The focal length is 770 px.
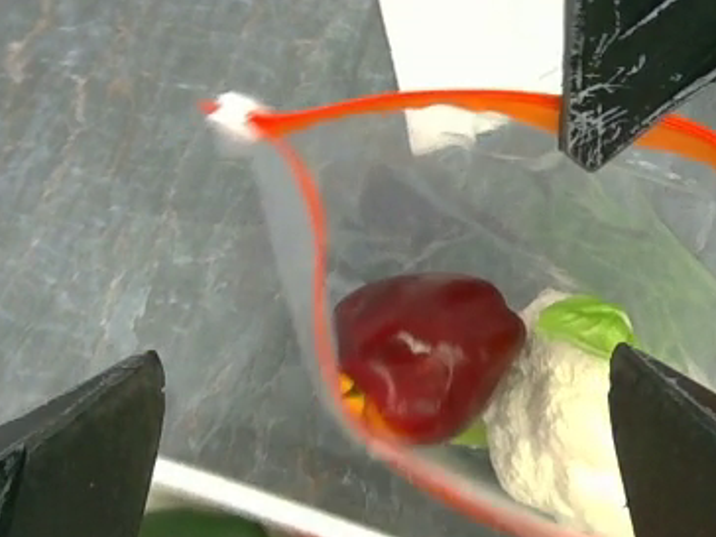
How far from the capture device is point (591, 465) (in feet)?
1.049

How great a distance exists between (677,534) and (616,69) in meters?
0.121

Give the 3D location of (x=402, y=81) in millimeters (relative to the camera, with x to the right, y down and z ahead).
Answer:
(29, -120, 498)

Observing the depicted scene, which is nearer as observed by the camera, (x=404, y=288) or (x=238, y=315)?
(x=404, y=288)

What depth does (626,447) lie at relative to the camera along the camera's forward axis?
13.6 centimetres

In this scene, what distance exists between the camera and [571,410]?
31.9 centimetres

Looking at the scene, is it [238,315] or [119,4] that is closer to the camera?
[238,315]

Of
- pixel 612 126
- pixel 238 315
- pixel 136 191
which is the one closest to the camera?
pixel 612 126

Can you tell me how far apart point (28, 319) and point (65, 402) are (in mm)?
416

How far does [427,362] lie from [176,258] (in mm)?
241

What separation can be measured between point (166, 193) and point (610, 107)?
14.40 inches

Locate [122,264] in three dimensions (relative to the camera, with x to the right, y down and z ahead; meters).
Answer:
(-0.150, -0.002, 0.500)

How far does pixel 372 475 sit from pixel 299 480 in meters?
0.042

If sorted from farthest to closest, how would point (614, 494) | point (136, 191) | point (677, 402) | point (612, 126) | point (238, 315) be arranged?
point (136, 191) > point (238, 315) > point (614, 494) > point (612, 126) > point (677, 402)

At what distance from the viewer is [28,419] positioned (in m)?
0.111

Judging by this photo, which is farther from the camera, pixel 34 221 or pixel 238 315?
pixel 34 221

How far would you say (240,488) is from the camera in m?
0.357

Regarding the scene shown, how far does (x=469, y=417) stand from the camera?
322 mm

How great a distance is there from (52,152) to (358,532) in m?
0.347

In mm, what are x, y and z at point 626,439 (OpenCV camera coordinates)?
(48, 31, 135)

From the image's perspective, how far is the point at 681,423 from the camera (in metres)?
0.110

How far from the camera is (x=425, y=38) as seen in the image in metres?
0.501

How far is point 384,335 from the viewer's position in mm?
308
